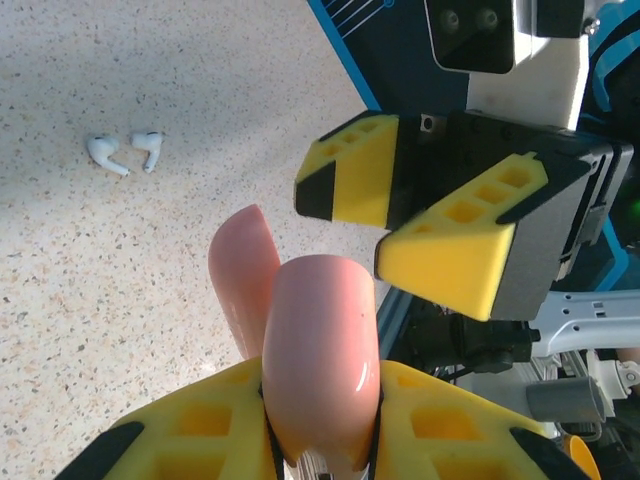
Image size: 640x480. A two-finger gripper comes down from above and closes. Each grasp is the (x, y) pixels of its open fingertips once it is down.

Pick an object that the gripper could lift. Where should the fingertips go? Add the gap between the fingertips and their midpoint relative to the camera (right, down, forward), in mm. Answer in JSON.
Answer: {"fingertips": [[73, 154], [130, 157]], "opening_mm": 40, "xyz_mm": [-156, -60, 279]}

